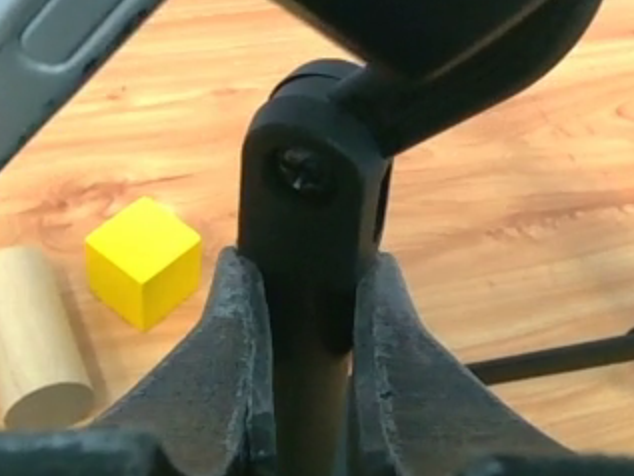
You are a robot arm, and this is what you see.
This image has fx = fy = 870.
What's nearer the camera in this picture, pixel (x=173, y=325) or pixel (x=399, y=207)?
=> pixel (x=173, y=325)
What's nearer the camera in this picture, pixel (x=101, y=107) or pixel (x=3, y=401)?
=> pixel (x=3, y=401)
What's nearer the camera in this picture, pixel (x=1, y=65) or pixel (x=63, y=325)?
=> pixel (x=1, y=65)
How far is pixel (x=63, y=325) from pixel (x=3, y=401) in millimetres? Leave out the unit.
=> 26
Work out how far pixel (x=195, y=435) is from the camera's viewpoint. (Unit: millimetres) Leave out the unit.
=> 77
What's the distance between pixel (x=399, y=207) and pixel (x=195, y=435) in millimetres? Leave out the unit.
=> 249
